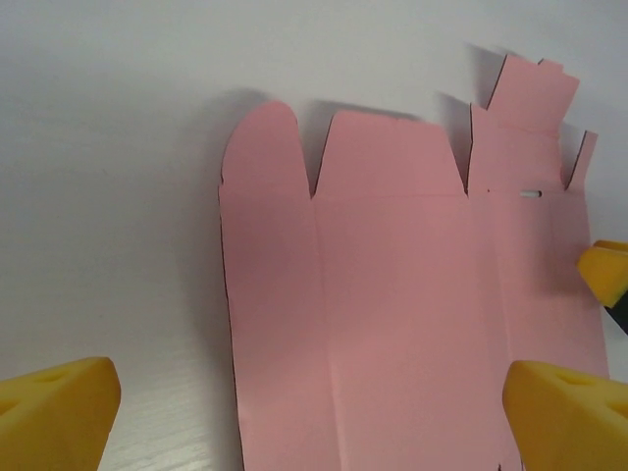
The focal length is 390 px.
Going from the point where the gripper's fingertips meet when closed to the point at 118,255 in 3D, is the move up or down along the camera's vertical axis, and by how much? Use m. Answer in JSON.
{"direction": "up", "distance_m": 0.028}

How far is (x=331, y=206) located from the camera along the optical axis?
0.569 feet

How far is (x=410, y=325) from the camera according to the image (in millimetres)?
194

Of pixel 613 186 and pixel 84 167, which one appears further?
pixel 613 186

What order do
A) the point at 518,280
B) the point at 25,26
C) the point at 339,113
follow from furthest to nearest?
1. the point at 518,280
2. the point at 339,113
3. the point at 25,26

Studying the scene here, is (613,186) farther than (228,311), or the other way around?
(613,186)

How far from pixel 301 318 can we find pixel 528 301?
0.18 meters

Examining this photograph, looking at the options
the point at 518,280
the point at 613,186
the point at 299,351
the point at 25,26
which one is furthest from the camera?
the point at 613,186

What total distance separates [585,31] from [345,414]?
434 mm

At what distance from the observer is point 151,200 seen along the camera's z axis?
13.2 centimetres

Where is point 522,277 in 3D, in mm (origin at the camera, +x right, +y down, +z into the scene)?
(143, 28, 258)

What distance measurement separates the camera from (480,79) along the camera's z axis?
259mm

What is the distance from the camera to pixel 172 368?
0.426ft

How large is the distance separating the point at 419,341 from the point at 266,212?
105 mm

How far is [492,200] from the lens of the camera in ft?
0.81

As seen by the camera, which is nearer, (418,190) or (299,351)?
(299,351)

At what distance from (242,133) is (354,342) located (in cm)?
10.2

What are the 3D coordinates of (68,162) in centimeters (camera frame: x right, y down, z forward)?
(-7.6, -2.3, 11.9)

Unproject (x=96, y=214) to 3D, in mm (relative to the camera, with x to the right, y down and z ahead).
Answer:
(-68, -7, 122)

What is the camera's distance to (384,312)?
18.5cm

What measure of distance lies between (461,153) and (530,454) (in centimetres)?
18.8

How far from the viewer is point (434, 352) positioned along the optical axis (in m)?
0.20

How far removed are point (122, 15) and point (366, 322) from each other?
0.15 m

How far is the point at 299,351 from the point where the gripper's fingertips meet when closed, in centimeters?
6.4

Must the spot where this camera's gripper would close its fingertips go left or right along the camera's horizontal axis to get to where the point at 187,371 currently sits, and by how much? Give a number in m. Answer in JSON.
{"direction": "left", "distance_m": 0.045}

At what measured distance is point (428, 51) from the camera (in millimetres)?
229

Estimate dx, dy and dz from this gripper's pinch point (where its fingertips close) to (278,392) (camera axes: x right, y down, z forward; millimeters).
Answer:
(-15, 26, 56)
